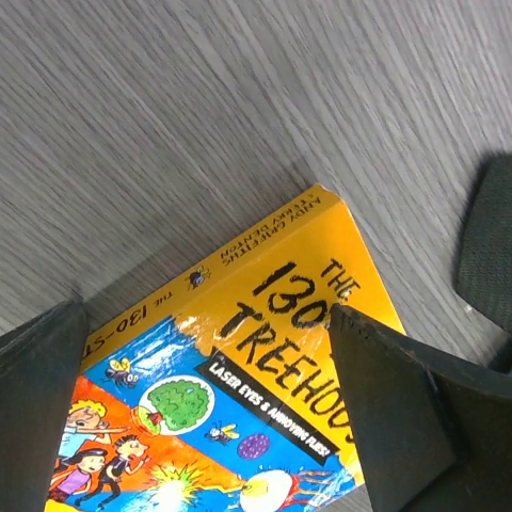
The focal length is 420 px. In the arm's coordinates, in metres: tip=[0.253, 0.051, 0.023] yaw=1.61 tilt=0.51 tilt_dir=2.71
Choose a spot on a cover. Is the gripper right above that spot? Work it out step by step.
Cover: pixel (226, 395)
Spot straight below the gripper: (207, 309)
Offset right in the image ≈ 0.005 m
Offset up in the image ≈ -0.031 m
Image right, in the arm's axes = (cos(yaw), sin(yaw)) = (cos(1.61), sin(1.61)) = (-0.039, 0.999)
Image up, in the arm's axes = (-sin(yaw), cos(yaw)) = (-0.999, -0.039)
Move = offset right * image right + offset up * image up = 0.005 * (-0.039, 0.999) + (-0.031) * (-0.999, -0.039) = (0.031, 0.006) m
Goal = tip + move = (0.253, 0.051) + (0.031, 0.006) = (0.284, 0.057) m
Distance to move = sqrt(0.031^2 + 0.006^2) = 0.032 m
Lined up (within 0.02 m)? 0.032 >= 0.02, so no
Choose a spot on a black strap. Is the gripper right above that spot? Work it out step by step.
Black strap: pixel (493, 235)
Spot straight below the gripper: (207, 309)
Offset right in the image ≈ 0.122 m
Offset up in the image ≈ 0.016 m
Image right, in the arm's axes = (cos(yaw), sin(yaw)) = (cos(1.61), sin(1.61)) = (-0.039, 0.999)
Image up, in the arm's axes = (-sin(yaw), cos(yaw)) = (-0.999, -0.039)
Move = offset right * image right + offset up * image up = 0.122 * (-0.039, 0.999) + 0.016 * (-0.999, -0.039) = (-0.021, 0.121) m
Goal = tip + move = (0.253, 0.051) + (-0.021, 0.121) = (0.232, 0.172) m
Distance to move = sqrt((-0.021)^2 + 0.121^2) = 0.123 m
Lined up (within 0.02 m)? 0.123 >= 0.02, so no
